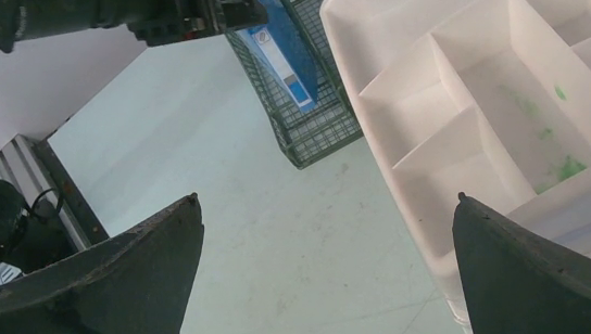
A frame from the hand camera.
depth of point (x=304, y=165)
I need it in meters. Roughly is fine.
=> Its depth is about 0.58 meters.
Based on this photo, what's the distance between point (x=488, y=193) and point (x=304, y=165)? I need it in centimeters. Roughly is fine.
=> It's about 34 centimeters.
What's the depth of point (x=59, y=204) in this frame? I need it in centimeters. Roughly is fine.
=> 73 centimeters, roughly.
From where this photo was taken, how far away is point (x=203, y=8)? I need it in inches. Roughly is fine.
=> The depth is 14 inches.
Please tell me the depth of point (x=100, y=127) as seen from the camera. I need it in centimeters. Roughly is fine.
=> Approximately 80 centimeters.
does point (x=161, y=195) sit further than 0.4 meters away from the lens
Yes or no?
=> yes
